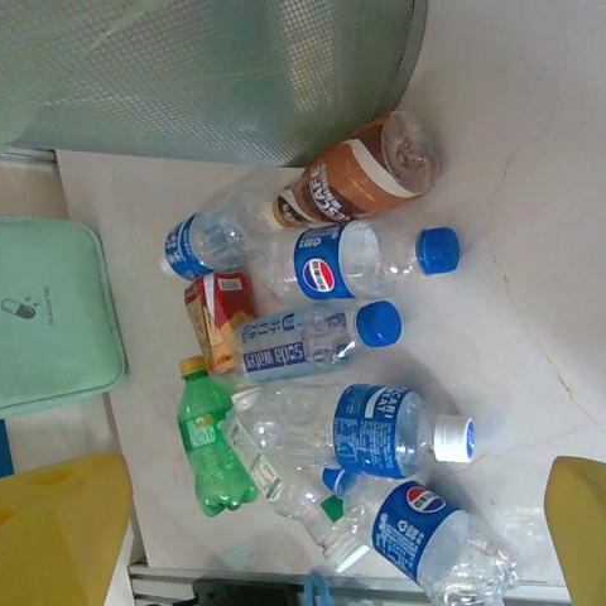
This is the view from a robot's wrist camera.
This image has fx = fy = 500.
For the blue label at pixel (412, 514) to get to the green bottle, it must be dragged across the image to the left.
Compared with the green bottle, the blue label is, in distance from the camera, closer.
